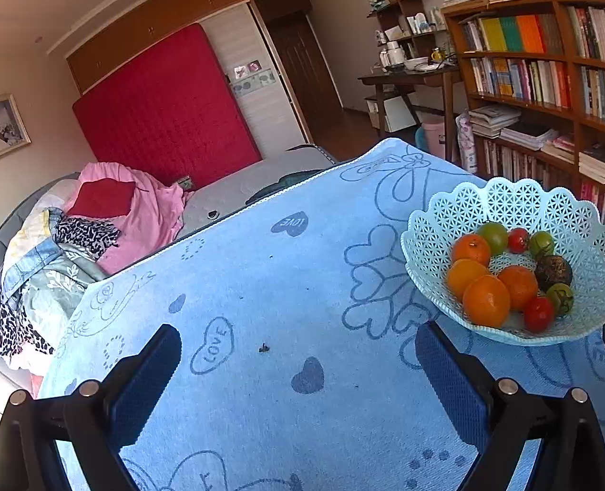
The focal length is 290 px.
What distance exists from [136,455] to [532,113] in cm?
199.9

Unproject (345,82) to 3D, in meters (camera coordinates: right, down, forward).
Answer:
(0.717, -2.665, 4.234)

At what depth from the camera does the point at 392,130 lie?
2642 mm

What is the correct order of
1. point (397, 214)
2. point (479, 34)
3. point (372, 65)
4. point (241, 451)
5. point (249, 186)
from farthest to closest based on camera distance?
point (372, 65), point (249, 186), point (479, 34), point (397, 214), point (241, 451)

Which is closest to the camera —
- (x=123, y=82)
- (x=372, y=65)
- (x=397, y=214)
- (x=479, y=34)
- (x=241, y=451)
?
(x=241, y=451)

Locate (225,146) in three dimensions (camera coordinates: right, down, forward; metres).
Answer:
(-0.804, -1.040, 2.888)

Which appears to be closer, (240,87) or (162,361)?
(162,361)

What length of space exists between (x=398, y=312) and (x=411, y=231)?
0.075m

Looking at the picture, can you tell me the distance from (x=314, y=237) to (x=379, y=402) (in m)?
0.254

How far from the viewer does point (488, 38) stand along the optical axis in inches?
41.00

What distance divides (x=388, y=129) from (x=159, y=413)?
2900 mm

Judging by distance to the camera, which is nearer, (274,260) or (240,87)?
(274,260)

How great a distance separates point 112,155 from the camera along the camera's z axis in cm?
274.3

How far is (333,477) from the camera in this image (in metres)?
0.158

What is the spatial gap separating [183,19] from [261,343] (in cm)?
365.1

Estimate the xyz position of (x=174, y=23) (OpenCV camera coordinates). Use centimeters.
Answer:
(-145.7, -254.3, 239.8)

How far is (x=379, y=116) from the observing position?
257.9 cm

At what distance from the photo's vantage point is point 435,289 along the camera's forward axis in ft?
0.712

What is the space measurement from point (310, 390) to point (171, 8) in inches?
150.92

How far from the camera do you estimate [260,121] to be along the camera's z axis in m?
3.118

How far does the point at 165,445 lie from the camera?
0.694ft

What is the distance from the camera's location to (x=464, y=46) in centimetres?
122.3
